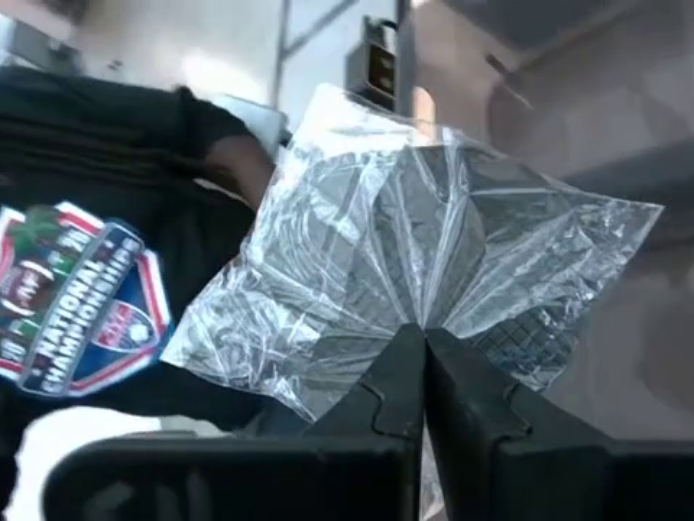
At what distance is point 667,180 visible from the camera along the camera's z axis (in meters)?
0.211

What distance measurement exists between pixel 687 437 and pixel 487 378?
7.17 inches

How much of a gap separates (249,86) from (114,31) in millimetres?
1492

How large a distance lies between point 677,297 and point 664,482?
0.715ft

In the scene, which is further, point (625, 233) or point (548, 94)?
point (548, 94)

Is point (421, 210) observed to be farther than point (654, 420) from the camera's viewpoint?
No

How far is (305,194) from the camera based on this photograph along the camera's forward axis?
5.38 inches

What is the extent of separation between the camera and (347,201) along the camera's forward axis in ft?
0.423

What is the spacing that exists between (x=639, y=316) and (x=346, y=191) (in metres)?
0.174

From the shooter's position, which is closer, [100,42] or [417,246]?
[417,246]

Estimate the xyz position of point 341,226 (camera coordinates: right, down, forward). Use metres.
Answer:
(-0.001, -0.009, 0.128)

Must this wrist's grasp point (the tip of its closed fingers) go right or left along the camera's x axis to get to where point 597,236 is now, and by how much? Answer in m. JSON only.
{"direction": "right", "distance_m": 0.050}

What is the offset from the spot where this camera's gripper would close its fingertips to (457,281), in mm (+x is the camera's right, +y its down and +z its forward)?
(11, -14, 7)

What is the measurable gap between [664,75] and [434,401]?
0.798 ft

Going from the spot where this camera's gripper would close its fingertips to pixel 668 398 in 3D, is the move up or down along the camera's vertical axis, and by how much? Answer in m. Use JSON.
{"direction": "down", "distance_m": 0.043}

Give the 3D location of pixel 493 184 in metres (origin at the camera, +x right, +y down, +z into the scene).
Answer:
(0.039, -0.020, 0.123)

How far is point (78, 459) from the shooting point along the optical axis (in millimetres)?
36

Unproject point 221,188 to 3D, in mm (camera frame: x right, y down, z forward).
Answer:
(-159, -92, 609)

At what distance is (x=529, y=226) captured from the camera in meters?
0.121

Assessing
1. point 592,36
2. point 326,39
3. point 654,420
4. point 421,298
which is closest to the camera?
point 421,298

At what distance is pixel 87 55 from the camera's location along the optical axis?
11.003 feet

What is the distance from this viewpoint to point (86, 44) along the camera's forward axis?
3.362 meters

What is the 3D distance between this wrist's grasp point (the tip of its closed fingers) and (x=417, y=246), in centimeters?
2.5

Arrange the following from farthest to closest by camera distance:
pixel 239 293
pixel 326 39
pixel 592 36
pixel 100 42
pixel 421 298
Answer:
pixel 100 42, pixel 326 39, pixel 592 36, pixel 239 293, pixel 421 298

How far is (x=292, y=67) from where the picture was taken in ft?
7.191

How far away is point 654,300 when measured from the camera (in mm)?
215

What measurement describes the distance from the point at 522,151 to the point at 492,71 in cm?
6.8
